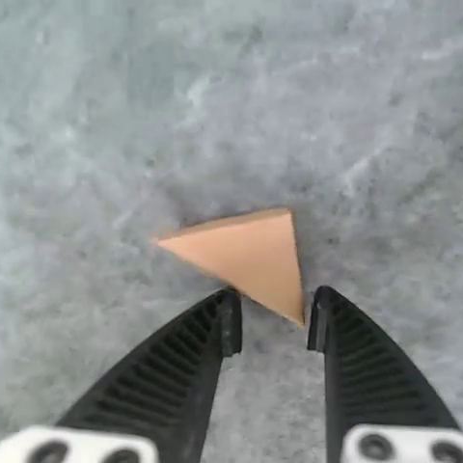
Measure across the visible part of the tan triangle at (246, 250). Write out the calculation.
Actual span ≈ 2.2 cm
Edges: (229, 282), (270, 209)
Span in pixels = √((270 - 229)² + (282 - 209)²) = 84 px
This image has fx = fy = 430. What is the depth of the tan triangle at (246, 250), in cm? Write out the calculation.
Depth = focal length · actual span / span in pixels = 430 · 2.2 / 84 = 11.3 cm
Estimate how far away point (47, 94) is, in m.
0.102
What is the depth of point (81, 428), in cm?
7.5
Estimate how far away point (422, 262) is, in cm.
13.1
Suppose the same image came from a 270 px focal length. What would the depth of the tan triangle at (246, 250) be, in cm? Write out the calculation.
Depth = focal length · actual span / span in pixels = 270 · 2.2 / 84 = 7.1 cm
